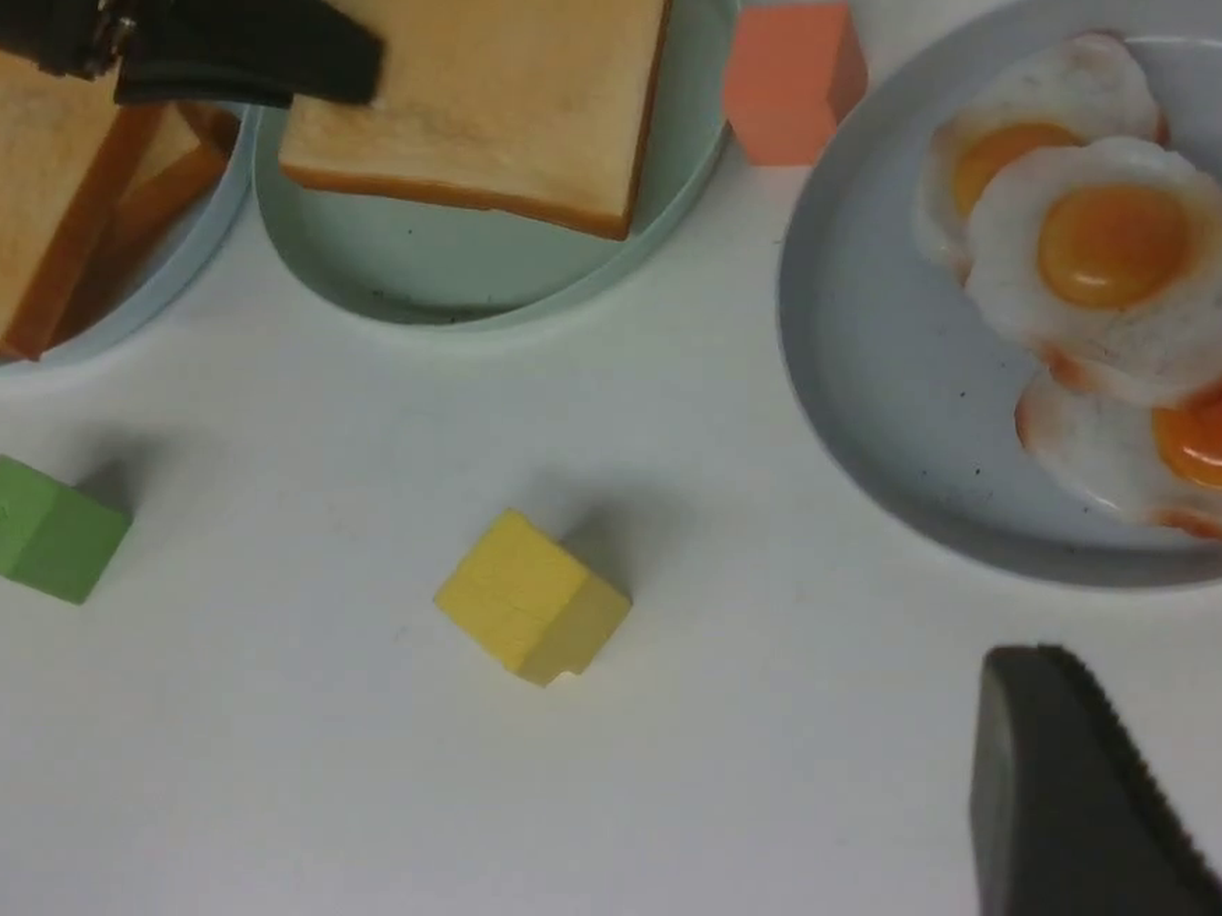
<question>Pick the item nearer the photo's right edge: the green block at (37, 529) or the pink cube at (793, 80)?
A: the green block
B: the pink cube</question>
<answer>B</answer>
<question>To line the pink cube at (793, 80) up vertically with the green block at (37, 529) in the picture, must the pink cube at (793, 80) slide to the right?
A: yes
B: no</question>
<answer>B</answer>
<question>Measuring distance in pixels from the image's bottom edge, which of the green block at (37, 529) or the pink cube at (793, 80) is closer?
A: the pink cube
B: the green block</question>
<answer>B</answer>
